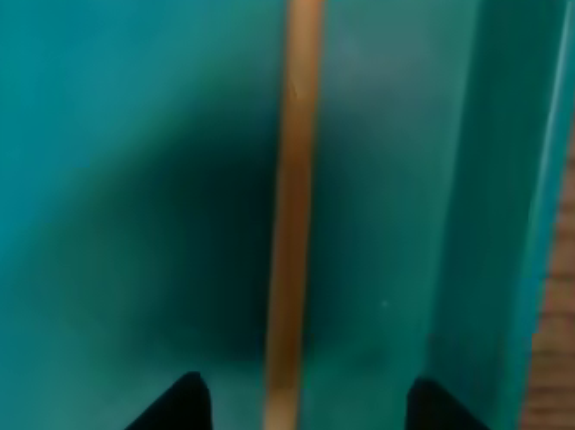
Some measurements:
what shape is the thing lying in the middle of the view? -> long, thin and straight
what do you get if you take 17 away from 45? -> 28
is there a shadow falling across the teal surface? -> yes, there's a dark shadow across it.
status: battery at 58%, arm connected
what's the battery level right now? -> 58%
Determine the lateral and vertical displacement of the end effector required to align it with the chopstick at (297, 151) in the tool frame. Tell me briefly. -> It needs 0.2 cm to the left and 3.3 cm up.
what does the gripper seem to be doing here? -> probably lining up to pick up a stick
